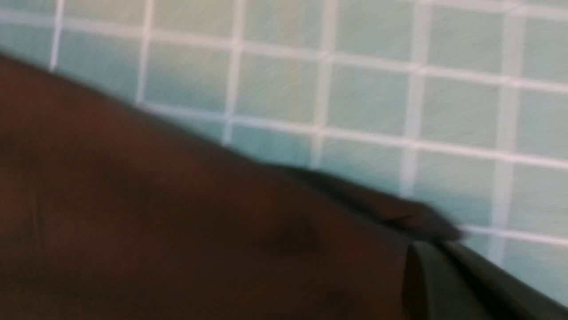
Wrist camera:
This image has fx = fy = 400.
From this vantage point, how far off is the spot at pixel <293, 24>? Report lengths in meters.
0.211m
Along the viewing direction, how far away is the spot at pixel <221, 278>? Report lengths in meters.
0.204m
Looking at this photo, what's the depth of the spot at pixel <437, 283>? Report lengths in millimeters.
88mm
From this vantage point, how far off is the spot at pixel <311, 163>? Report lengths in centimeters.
20.7cm
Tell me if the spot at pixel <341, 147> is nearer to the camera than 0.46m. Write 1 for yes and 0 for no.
1
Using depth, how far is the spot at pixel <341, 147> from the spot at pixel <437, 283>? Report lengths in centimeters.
12.5cm
